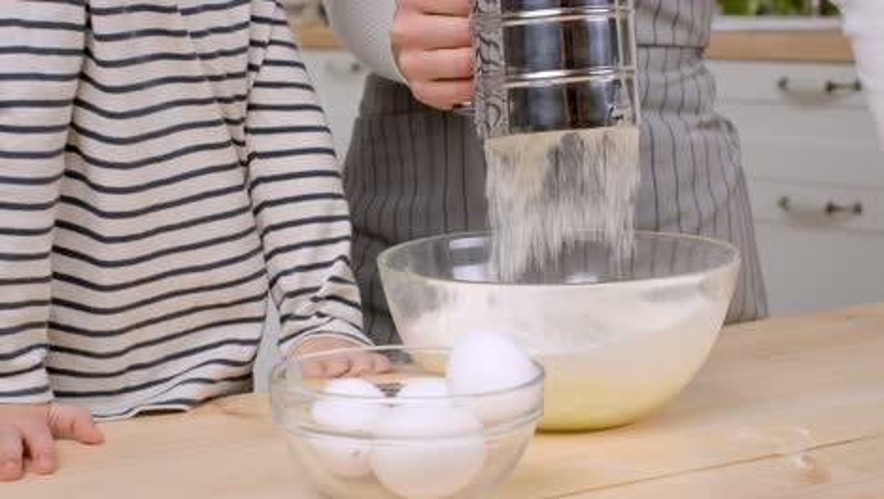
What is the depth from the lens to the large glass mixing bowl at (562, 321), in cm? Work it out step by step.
Edge pixels: (377, 267), (740, 267)
True span across the view ≈ 21.9 cm
Apparent span = 740 - 377 = 363 px
Focal length ≈ 1970 px
Distance = focal length * true span / apparent span = 1970 * 21.9 / 363 = 118.9 cm
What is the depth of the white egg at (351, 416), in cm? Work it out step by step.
Edge pixels: (350, 377), (350, 478)
True span across the view ≈ 5.2 cm
Apparent span = 478 - 377 = 101 px
Distance = focal length * true span / apparent span = 1970 * 5.2 / 101 = 101.4 cm
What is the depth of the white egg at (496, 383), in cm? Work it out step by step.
Edge pixels: (445, 380), (541, 380)
True span across the view ≈ 5.2 cm
Apparent span = 541 - 445 = 96 px
Distance = focal length * true span / apparent span = 1970 * 5.2 / 96 = 106.7 cm
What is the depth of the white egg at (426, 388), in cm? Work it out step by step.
Edge pixels: (398, 390), (449, 389)
True span across the view ≈ 2.8 cm
Apparent span = sqrt((449 - 398)^2 + (390 - 389)^2) = 51 px
Distance = focal length * true span / apparent span = 1970 * 2.8 / 51 = 108.2 cm
